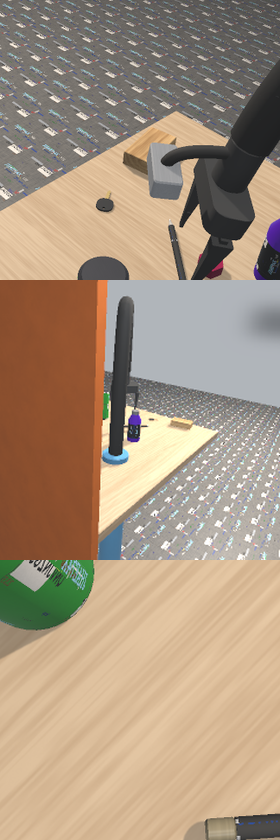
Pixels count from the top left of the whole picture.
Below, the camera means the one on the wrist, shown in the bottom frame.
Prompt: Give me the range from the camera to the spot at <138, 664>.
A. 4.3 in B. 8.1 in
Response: B. 8.1 in

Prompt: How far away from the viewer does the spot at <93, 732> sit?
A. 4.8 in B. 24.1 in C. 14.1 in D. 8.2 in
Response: D. 8.2 in

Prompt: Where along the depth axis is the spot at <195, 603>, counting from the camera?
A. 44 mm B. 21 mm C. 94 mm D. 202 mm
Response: D. 202 mm

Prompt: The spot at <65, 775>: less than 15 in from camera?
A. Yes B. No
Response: A. Yes

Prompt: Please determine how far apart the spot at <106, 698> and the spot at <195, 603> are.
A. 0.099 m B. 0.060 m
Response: B. 0.060 m

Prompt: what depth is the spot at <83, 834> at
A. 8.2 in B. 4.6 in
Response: A. 8.2 in

